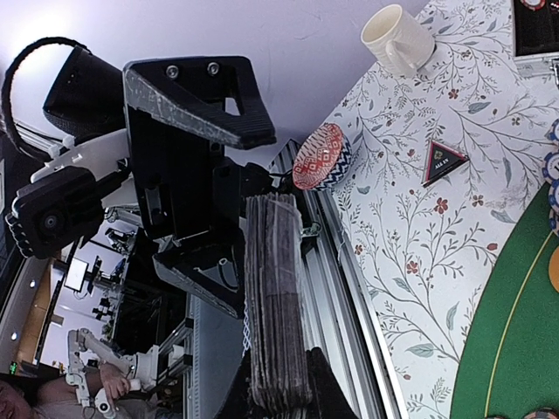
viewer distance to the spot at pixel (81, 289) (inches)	116.5
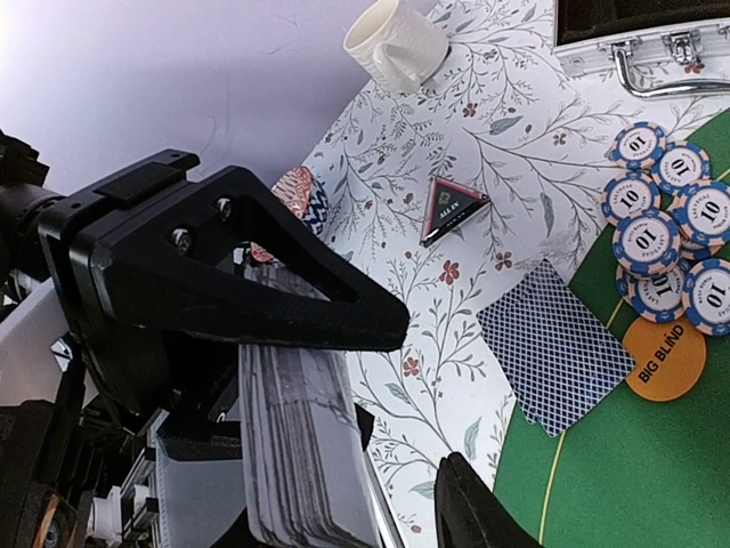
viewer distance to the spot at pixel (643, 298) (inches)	6.7
